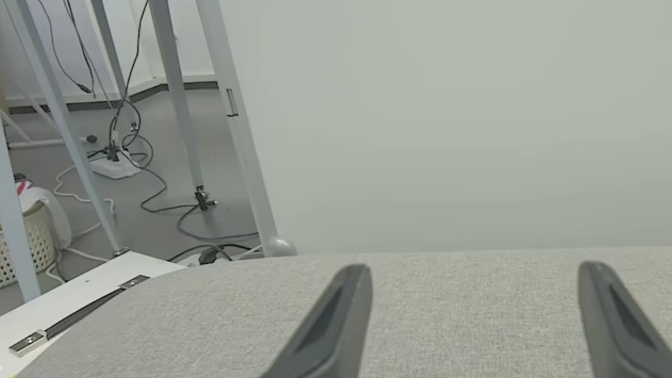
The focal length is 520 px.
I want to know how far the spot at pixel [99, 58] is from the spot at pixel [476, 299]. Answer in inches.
110 in
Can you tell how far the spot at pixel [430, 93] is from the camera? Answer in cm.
55 cm
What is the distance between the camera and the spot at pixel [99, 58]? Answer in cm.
277 cm
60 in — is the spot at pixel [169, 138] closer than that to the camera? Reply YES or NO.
NO
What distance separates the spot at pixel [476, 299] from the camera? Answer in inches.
13 in
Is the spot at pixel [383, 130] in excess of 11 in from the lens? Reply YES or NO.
YES
